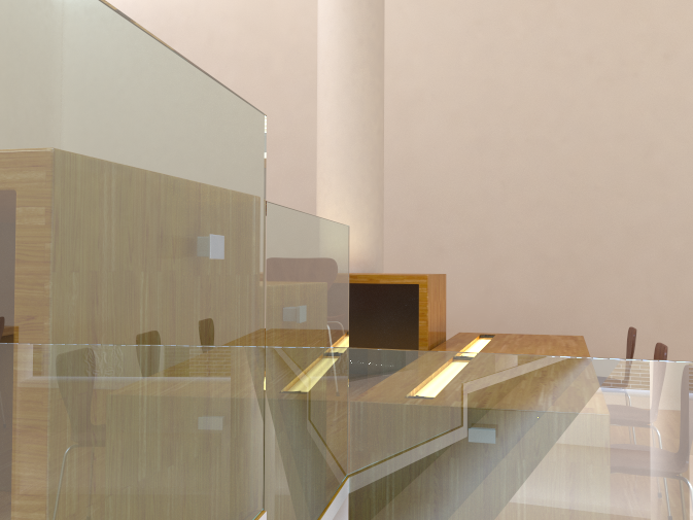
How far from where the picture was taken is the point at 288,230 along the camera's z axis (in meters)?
1.97

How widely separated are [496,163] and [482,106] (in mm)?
459

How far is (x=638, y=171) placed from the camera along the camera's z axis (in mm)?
6923

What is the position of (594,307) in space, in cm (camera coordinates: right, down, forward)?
(185, 35, 699)

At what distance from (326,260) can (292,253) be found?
434mm

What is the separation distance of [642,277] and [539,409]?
4568 millimetres

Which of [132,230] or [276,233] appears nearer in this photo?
[132,230]

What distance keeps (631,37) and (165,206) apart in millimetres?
6409

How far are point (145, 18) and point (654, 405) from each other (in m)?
6.38

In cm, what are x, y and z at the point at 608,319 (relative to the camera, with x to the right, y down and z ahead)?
(194, 44, 696)

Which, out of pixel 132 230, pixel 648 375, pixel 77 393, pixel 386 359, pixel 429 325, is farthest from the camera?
pixel 429 325

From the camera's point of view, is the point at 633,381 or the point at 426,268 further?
the point at 426,268

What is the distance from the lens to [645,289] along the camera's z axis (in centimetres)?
691

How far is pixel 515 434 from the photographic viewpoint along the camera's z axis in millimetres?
2674

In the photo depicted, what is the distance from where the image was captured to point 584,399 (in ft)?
8.59

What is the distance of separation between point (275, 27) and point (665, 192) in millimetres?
3336

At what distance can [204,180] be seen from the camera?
137 centimetres

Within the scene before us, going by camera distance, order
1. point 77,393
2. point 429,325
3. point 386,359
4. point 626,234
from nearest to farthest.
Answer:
point 77,393
point 386,359
point 429,325
point 626,234

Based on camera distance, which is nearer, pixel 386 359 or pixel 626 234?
pixel 386 359

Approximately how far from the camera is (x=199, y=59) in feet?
25.3

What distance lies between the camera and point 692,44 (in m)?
6.85

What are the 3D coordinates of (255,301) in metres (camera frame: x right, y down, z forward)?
(-0.17, 0.08, 1.69)

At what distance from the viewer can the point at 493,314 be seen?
7.15 metres
